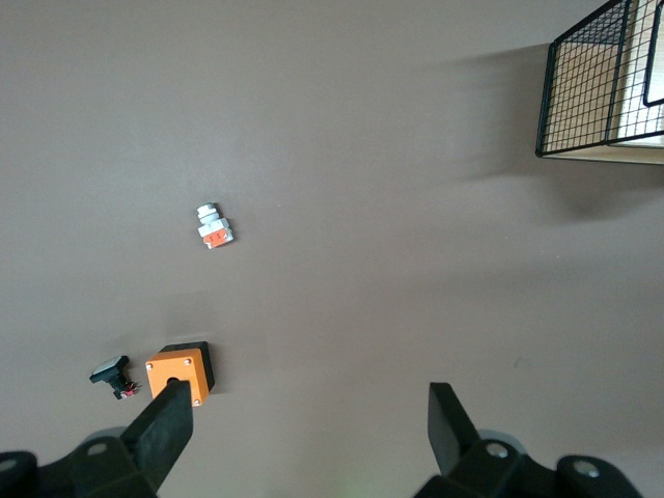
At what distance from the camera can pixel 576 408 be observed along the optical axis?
64.6 centimetres

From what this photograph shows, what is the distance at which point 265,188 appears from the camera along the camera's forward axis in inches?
23.55

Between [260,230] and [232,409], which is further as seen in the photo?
[232,409]

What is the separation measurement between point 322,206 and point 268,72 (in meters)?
0.21

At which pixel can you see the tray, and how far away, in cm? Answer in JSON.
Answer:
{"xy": [597, 93], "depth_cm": 46.1}

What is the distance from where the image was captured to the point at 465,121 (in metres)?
0.58

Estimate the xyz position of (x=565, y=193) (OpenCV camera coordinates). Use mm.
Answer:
(342, -89, 593)

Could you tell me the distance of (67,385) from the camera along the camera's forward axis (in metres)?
0.65

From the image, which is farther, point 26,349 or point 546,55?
point 26,349

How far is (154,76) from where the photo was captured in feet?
1.89

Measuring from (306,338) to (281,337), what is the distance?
3.9 centimetres

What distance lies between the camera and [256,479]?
676 millimetres

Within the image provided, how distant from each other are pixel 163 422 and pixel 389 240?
50.5 cm

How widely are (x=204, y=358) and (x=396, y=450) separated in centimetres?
34.8

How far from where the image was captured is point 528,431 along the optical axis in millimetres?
654

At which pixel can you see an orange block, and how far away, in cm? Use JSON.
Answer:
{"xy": [178, 370], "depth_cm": 57.9}

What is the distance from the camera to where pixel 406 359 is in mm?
637

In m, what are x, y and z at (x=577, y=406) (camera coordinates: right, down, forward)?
(0.392, 0.247, 0.645)

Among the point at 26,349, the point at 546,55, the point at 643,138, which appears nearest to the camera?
the point at 643,138
